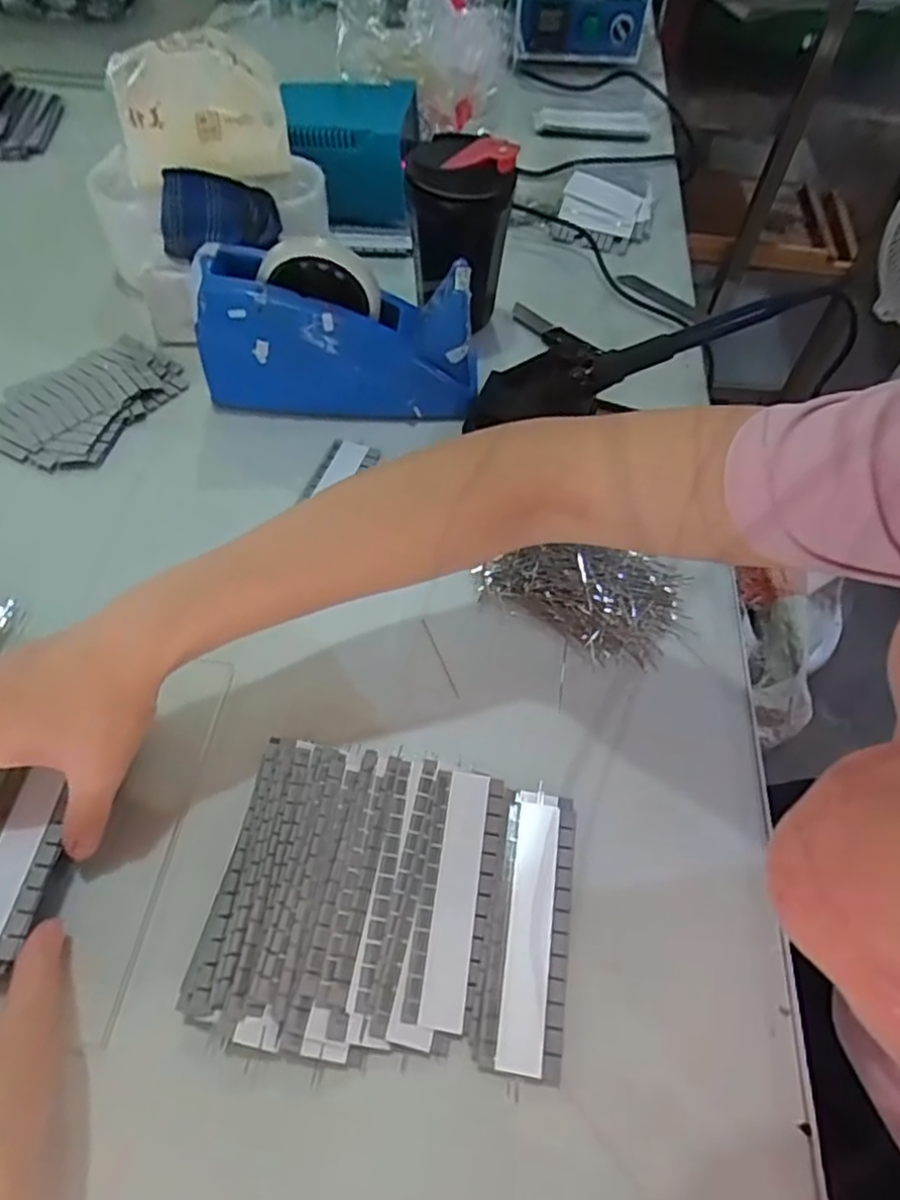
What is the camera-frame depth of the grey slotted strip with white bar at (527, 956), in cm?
35.8
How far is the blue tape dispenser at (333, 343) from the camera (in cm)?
52.8
